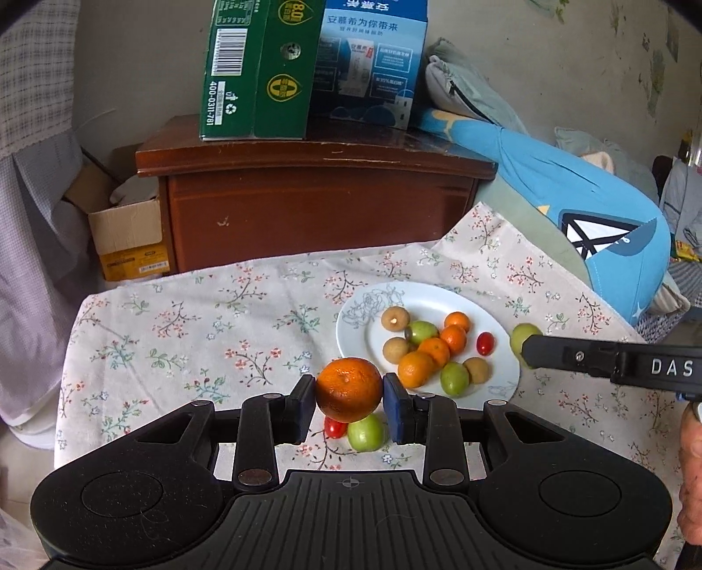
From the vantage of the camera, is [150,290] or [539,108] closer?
[150,290]

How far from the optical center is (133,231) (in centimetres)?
41.6

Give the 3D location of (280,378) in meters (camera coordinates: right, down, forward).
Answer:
(-0.065, 0.068, 0.288)

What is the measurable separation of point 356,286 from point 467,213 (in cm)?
21.2

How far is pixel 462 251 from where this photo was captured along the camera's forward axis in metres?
0.502

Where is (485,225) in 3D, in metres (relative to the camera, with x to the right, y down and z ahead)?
(0.199, -0.116, 0.453)

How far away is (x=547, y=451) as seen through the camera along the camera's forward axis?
0.199 feet

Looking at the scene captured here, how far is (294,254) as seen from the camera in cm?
43.0

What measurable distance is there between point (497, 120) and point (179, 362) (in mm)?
601

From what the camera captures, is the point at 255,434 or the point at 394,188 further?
the point at 394,188

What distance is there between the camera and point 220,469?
209 mm

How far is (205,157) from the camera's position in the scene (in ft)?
0.949

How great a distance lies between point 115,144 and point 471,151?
73.7cm

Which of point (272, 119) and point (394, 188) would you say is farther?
point (394, 188)

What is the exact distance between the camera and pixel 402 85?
1.656 feet

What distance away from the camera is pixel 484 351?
0.336 metres

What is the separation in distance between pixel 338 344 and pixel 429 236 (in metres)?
0.282

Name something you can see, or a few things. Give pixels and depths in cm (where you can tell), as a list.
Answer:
- blue carton (373, 62): 47.9 cm
- orange mandarin (349, 388): 14.2 cm
- wooden nightstand (316, 206): 39.6 cm
- green carton (259, 70): 25.8 cm
- blue plush cushion (584, 197): 32.6 cm
- red cherry tomato (334, 428)
